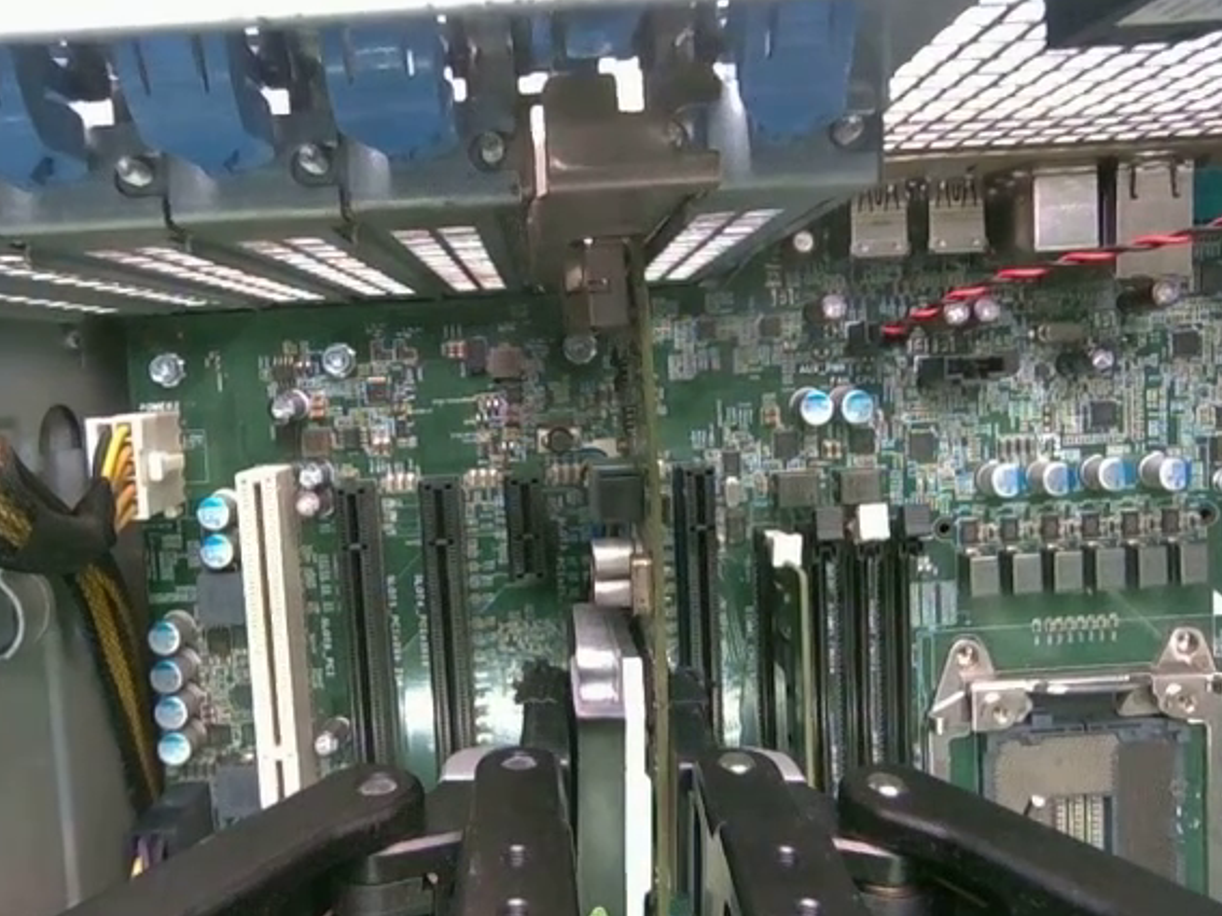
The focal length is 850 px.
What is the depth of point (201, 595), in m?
0.203
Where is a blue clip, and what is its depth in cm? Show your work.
Pixel: (397, 85)
Edge pixels: (333, 98), (446, 79)
Span in pixels = √((446 - 333)² + (98 - 79)²) = 115 px
Real span ≈ 1.1 cm
Distance = focal length · real span / span in pixels = 850 · 1.1 / 115 = 8.1 cm
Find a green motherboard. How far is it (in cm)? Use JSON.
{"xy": [1085, 475], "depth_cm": 20.8}
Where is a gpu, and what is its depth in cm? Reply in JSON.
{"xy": [608, 755], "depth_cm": 13.8}
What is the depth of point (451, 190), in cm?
9.8
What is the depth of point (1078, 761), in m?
0.211
